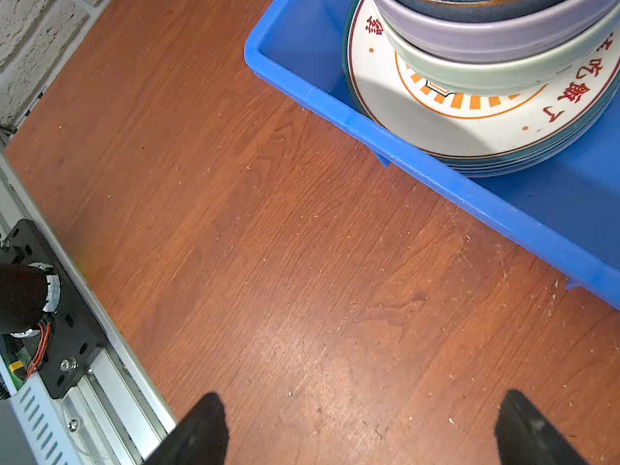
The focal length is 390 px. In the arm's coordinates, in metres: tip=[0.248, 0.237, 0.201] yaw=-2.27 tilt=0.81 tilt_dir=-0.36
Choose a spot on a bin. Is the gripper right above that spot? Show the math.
Bin: pixel (487, 209)
Spot straight below the gripper: (448, 346)
Offset right in the picture ≈ 0.035 m
Offset up in the picture ≈ 0.069 m
Picture right, in the arm's axes = (cos(yaw), sin(yaw)) = (cos(-2.27), sin(-2.27)) = (-0.644, -0.765)
Picture up, in the arm's axes = (-sin(yaw), cos(yaw)) = (0.765, -0.644)
Move = offset right * picture right + offset up * picture up = 0.035 * (-0.644, -0.765) + 0.069 * (0.765, -0.644) = (0.030, -0.071) m
New position = tip + move = (0.248, 0.237) + (0.030, -0.071) = (0.278, 0.166) m
Distance to move = sqrt(0.030^2 + (-0.071)^2) = 0.077 m
Lined up (within 0.02 m)? 0.077 >= 0.02, so no
